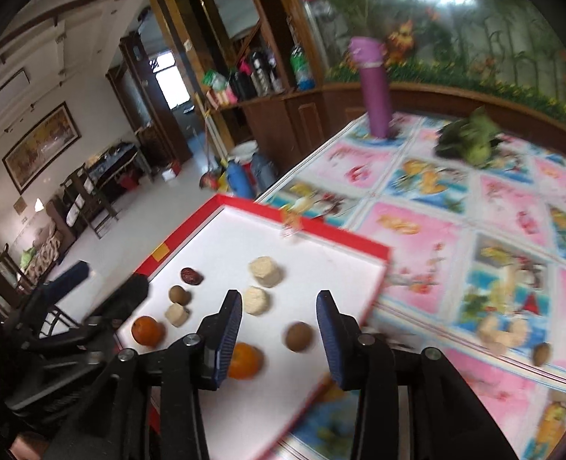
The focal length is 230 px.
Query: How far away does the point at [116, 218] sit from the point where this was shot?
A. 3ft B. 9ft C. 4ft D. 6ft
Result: B
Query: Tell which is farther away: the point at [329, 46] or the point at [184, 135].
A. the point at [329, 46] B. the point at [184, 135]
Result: B
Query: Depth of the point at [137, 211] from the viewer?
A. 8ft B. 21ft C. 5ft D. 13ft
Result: A
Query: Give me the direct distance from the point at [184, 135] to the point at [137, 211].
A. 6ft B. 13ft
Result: A
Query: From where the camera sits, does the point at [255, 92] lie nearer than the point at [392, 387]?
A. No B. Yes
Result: A
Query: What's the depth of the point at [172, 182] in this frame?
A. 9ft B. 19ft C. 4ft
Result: A
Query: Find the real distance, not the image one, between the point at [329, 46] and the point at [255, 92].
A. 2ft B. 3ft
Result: A
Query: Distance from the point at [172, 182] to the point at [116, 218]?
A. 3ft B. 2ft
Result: A
